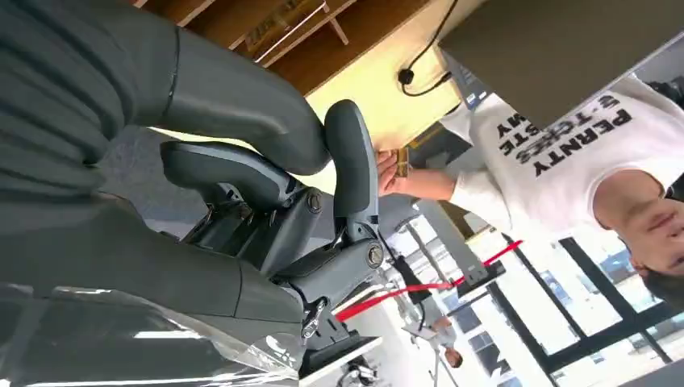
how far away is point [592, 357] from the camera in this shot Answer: 119.1 in.
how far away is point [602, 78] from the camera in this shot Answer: 11.9 in.
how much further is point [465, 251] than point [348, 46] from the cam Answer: 98.9 in.
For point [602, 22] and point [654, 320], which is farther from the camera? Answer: Point [654, 320].
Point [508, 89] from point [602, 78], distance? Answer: 3.4 in.
